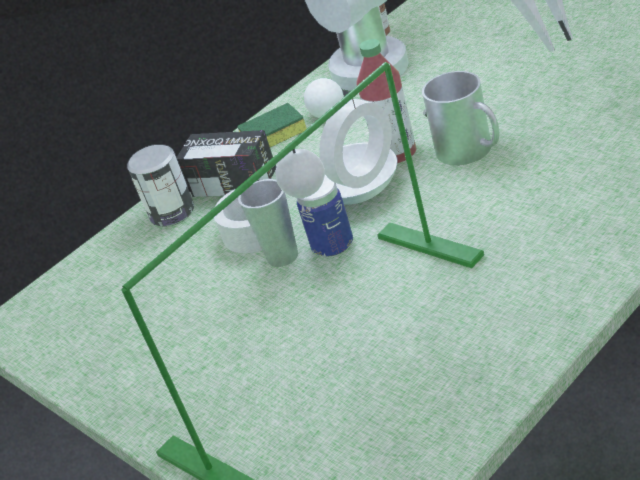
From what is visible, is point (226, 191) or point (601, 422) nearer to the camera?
point (226, 191)

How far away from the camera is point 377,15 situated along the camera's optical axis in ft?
5.985

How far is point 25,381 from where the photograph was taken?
57.92 inches

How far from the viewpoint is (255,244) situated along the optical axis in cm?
156.5

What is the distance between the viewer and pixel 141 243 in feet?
5.458

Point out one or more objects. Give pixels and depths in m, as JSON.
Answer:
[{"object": "cup", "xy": [270, 221], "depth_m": 1.474}, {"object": "can", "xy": [161, 185], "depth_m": 1.632}]

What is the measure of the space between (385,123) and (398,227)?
222 millimetres

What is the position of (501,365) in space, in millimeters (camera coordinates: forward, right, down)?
(1277, 215, 149)

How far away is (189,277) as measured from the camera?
5.133 ft

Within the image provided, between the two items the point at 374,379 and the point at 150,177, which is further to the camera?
the point at 150,177

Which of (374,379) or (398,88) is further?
(398,88)

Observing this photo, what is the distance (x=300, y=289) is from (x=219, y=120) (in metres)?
2.176

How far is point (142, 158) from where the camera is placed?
1644 mm

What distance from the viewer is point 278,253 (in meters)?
1.514

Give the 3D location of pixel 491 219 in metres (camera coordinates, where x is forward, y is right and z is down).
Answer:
(1.498, 0.238, -0.029)

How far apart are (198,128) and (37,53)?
1.170 m

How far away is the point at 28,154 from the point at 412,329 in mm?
2650

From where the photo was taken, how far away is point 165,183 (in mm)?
1633
